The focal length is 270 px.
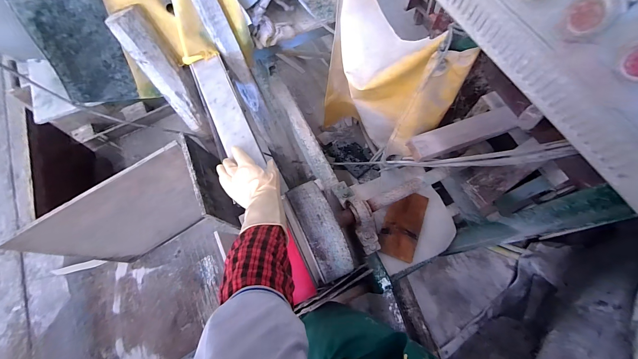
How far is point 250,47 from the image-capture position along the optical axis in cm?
83.9

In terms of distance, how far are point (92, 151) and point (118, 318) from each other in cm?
87.6

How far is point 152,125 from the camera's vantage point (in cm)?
156.5

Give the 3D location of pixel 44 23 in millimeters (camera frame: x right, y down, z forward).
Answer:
(-593, -336, 585)

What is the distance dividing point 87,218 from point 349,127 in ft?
4.18

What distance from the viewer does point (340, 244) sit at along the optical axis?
24.66 inches

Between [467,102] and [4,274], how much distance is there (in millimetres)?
2182

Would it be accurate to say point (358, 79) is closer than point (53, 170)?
Yes

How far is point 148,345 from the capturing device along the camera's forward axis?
1133mm

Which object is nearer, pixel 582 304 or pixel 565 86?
pixel 565 86

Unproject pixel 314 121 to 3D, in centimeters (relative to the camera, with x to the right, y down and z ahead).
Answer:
(-2.9, -33.9, 158.9)

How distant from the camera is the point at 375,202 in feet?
2.51

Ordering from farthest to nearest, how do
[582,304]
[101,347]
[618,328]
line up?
[101,347], [582,304], [618,328]

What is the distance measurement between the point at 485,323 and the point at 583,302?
0.42 metres

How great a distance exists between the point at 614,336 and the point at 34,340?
200.9 cm

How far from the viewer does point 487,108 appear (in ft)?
2.57

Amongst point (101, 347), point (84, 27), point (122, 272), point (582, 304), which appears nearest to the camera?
point (84, 27)

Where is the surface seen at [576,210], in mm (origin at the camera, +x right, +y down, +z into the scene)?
(469, 56, 493)

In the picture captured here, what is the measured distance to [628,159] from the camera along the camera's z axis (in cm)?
22.5

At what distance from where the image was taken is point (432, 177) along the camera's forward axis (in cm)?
82.2

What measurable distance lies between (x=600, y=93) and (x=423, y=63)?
1.510 feet

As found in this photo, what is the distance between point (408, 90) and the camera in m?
0.75
